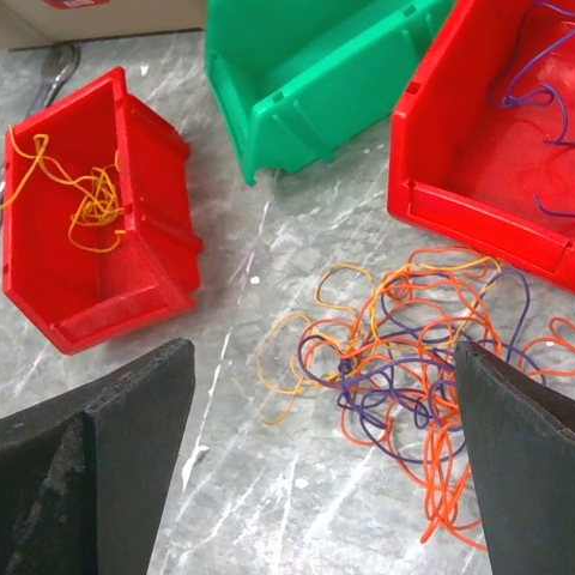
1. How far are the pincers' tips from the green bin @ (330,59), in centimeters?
Approximately 21 cm
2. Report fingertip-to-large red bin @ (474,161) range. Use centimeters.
Approximately 23 cm
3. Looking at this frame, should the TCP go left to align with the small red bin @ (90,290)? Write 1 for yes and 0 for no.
1
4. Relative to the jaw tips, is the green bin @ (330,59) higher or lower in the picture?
Higher
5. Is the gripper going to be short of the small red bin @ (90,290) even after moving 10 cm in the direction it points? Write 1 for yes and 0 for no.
1
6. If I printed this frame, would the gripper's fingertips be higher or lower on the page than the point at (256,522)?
Higher
